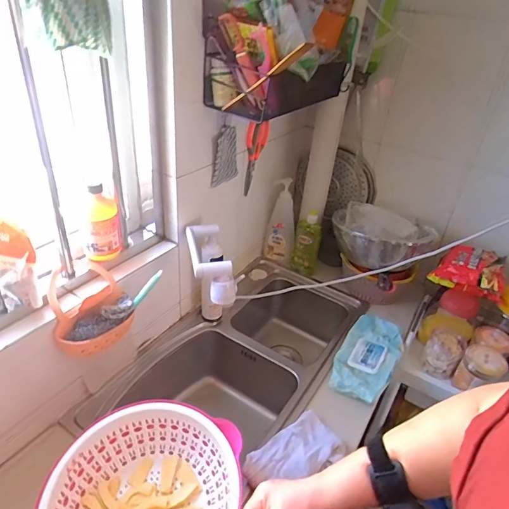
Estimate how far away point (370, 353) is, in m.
0.916
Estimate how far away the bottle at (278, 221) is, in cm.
122.9
